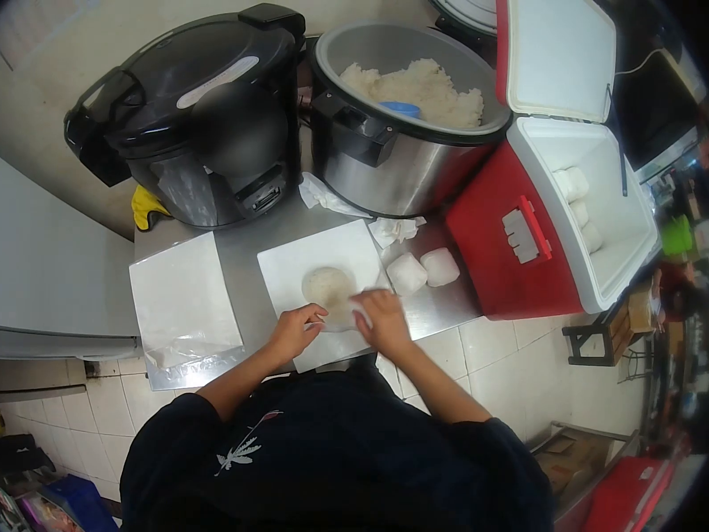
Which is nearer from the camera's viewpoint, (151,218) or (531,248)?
(531,248)

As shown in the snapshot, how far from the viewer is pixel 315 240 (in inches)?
23.75

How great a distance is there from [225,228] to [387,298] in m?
0.397

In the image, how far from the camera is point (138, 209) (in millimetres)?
522

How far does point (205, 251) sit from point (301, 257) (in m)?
0.223

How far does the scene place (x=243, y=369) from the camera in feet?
1.196

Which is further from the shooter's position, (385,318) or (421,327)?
(421,327)

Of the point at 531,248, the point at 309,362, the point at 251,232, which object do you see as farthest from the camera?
the point at 251,232

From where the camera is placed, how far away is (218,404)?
30.6 cm

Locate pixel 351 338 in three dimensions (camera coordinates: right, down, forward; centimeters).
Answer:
(-0.5, 15.1, 55.5)

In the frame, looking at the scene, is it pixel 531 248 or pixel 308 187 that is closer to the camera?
pixel 531 248

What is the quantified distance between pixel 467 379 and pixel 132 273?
5.199 feet

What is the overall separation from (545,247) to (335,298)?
15.15 inches

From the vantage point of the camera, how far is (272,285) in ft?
1.855

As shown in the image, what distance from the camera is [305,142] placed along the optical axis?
2.191 ft

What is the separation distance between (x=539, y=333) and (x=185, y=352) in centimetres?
189.1

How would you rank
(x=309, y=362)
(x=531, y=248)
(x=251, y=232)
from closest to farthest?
(x=531, y=248) → (x=309, y=362) → (x=251, y=232)

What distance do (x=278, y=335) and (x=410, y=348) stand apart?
0.206m

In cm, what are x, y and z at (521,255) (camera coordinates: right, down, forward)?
(27.9, -1.8, 39.3)

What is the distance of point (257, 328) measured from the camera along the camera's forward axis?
1.754ft

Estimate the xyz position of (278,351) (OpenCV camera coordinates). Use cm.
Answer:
(-11.5, 13.1, 39.5)

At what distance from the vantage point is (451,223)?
0.619m

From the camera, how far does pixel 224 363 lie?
0.504 metres
